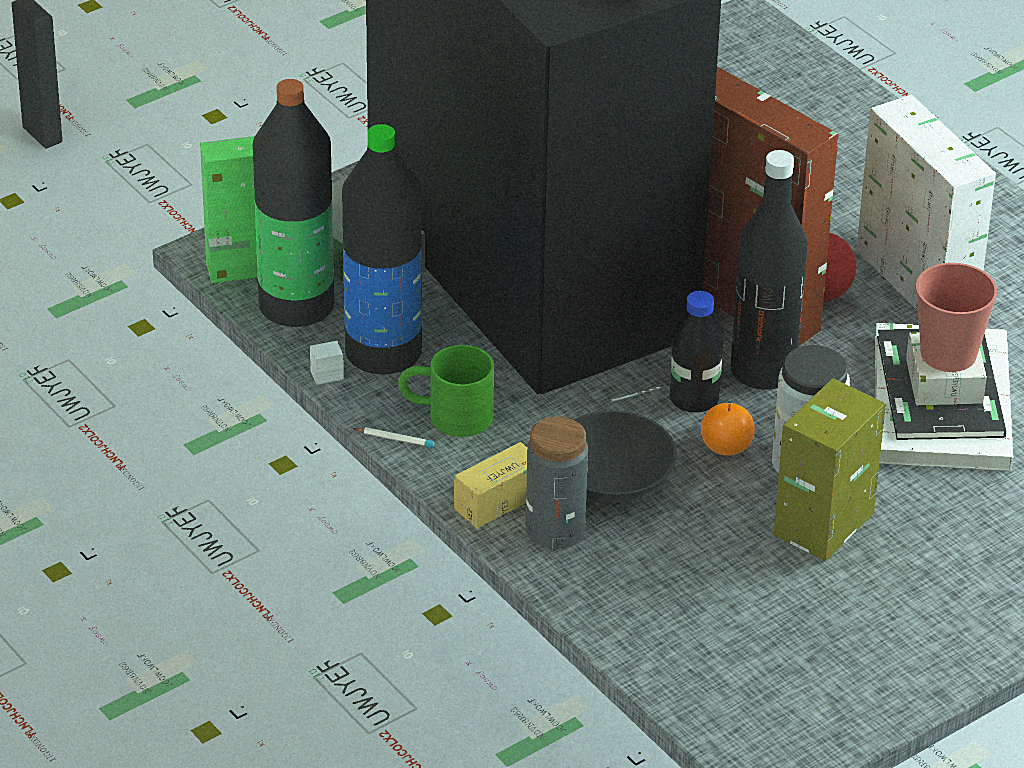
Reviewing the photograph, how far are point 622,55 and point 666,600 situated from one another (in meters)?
0.582

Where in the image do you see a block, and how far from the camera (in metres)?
(326,362), 4.157 metres

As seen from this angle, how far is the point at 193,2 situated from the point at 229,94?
0.875 feet

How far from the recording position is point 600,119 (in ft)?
12.974

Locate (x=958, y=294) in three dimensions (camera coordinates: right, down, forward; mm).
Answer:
(499, -100, 4110)

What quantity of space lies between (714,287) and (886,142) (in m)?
0.260

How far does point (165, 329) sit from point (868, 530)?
1.747 m

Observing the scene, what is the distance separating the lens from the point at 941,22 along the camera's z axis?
6.108 m

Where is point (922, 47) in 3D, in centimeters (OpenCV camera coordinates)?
(67.6, -55.4, 605.4)

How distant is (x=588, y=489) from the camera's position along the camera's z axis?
13.076 feet

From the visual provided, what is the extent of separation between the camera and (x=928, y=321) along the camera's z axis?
4.055 meters

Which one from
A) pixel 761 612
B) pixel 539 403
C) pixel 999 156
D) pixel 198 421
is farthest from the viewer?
pixel 999 156

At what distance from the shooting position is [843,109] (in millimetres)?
4586

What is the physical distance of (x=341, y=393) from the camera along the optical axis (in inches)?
163.94

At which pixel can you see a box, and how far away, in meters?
(920, 196), 4.198 meters

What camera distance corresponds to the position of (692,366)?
4104mm

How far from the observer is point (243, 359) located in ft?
17.818

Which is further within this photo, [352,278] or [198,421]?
[198,421]

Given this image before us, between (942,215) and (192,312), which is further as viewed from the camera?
(192,312)
